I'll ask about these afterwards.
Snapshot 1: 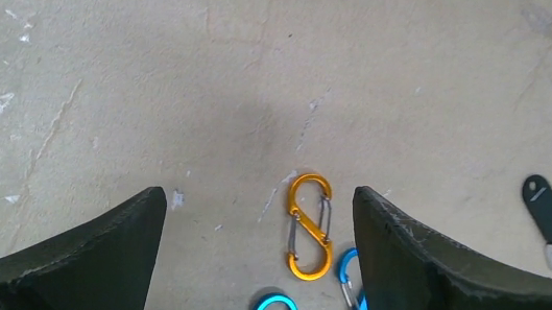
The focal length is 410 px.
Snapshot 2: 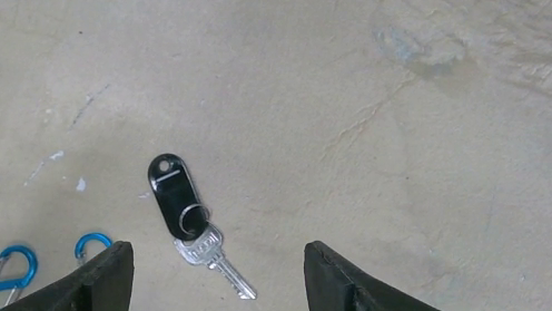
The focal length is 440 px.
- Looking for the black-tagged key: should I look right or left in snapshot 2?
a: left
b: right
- a
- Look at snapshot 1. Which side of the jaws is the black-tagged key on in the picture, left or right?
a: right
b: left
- a
